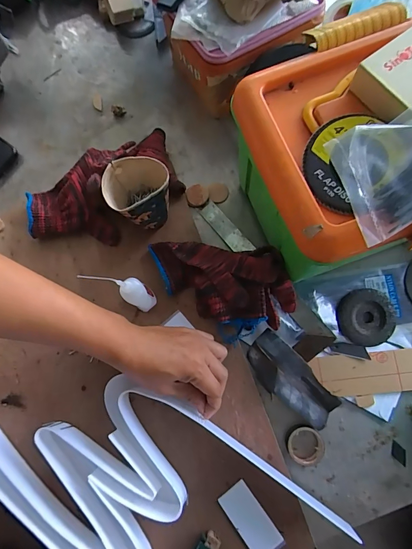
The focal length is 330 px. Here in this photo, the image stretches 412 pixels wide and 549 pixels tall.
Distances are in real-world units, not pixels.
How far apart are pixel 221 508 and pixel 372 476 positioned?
0.191 meters

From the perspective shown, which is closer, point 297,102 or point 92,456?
point 297,102

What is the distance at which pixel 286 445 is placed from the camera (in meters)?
0.426

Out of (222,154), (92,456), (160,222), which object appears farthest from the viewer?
(222,154)

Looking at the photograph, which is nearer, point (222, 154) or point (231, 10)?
point (231, 10)

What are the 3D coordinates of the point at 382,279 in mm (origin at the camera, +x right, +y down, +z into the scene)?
(244, 7, 460)

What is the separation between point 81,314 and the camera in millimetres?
351

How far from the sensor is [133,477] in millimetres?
389

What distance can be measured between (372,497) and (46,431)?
0.404 m

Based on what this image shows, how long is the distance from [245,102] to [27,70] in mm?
473

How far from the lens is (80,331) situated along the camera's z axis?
0.344m

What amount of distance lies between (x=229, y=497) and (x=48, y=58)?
2.433 feet

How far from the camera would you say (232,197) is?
20.24 inches

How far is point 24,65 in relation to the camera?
59.0 cm

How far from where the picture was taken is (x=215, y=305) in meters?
0.428

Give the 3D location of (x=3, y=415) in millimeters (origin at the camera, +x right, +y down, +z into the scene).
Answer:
(-266, 186, 437)

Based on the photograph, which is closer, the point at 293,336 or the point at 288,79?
the point at 288,79

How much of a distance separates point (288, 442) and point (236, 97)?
41.0cm

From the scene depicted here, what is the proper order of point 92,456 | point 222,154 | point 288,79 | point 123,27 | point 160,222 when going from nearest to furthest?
point 288,79 < point 92,456 < point 160,222 < point 222,154 < point 123,27

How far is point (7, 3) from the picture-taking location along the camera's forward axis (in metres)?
0.582

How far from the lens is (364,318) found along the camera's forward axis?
45.0 centimetres

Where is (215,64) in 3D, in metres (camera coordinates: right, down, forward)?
(0.012, -0.272, 0.430)

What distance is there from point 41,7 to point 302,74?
0.564m
